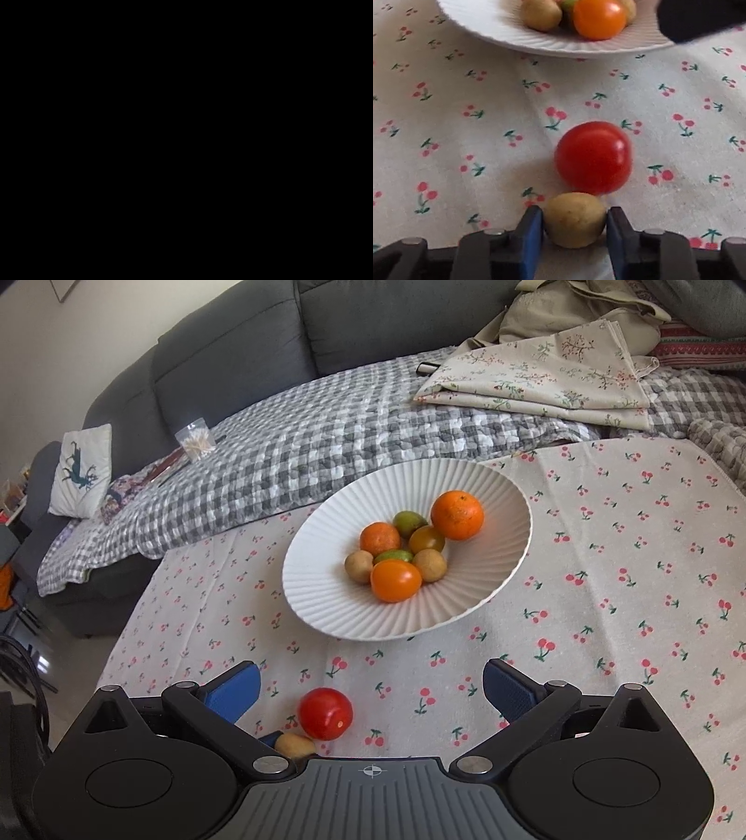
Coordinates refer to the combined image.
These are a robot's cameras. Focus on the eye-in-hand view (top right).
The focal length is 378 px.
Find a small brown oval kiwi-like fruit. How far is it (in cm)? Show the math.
Position in the image: (575, 219)
Edge pixels: (571, 192), (581, 247)
Apparent size = √((581 - 571)² + (247 - 192)²) = 56 px
True size ≈ 2.3 cm
Distance = focal length · true size / apparent size = 378 · 2.3 / 56 = 15.5 cm
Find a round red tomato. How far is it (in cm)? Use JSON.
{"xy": [593, 157], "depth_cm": 17.2}
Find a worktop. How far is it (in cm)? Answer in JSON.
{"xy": [378, 141], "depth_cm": 20.3}
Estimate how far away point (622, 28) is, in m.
0.255
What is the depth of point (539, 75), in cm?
24.6
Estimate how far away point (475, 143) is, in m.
0.205
